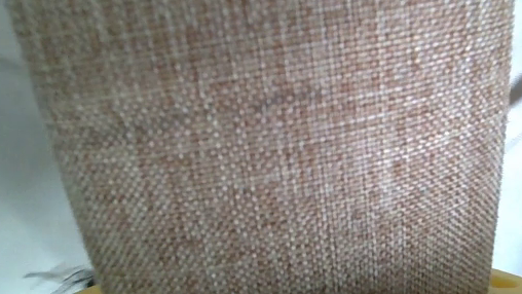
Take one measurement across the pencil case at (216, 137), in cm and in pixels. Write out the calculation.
Real span: about 6.1 cm
Edges: (51, 137), (504, 137)
Apparent span = 504 - 51 = 453 px
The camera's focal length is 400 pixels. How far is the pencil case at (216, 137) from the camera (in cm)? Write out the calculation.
Distance from the camera = focal length * real span / apparent span = 400 * 6.1 / 453 = 5.4 cm
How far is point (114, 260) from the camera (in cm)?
5.3
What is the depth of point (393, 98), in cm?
5.4
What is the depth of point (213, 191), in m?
0.053
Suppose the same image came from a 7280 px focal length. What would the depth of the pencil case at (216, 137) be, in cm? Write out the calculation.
Distance from the camera = focal length * real span / apparent span = 7280 * 6.1 / 453 = 98.0 cm
